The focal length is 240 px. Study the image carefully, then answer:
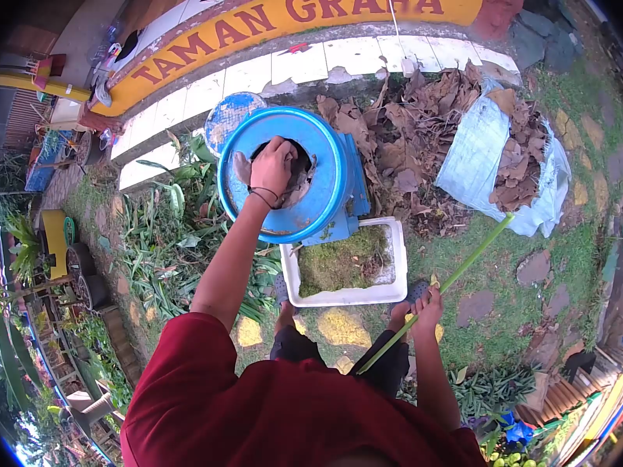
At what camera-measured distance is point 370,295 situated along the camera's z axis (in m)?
1.19

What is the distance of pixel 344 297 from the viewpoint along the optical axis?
123.5 cm

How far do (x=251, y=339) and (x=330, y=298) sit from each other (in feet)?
2.43

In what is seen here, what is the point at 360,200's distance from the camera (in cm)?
86.0

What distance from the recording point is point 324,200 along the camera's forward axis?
1.639ft

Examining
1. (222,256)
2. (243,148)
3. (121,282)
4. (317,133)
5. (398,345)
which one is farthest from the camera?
(121,282)

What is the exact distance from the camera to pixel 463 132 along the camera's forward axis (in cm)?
70.2

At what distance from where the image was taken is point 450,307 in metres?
1.20

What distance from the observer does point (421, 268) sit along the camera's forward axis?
121.8 cm

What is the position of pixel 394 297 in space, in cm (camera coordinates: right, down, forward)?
(42.1, 32.5, 112.9)

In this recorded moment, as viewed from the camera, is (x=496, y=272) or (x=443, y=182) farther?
(x=496, y=272)

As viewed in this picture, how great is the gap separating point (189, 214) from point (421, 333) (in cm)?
131.4

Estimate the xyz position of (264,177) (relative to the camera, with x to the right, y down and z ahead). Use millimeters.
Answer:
(-99, -117, 485)

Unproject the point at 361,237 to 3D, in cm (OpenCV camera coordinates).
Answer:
(24.8, 2.0, 118.1)

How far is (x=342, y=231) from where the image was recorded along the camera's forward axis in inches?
31.51

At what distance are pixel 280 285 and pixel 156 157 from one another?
133.2 cm

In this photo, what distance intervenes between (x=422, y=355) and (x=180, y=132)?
5.748 ft

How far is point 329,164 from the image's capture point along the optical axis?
1.571 feet

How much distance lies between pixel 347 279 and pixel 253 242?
94.7cm

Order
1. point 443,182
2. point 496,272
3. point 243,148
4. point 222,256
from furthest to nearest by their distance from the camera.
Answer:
point 496,272
point 443,182
point 243,148
point 222,256

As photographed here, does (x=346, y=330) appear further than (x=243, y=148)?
Yes

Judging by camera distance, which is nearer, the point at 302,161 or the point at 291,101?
the point at 302,161

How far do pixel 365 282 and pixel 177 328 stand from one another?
1152 mm
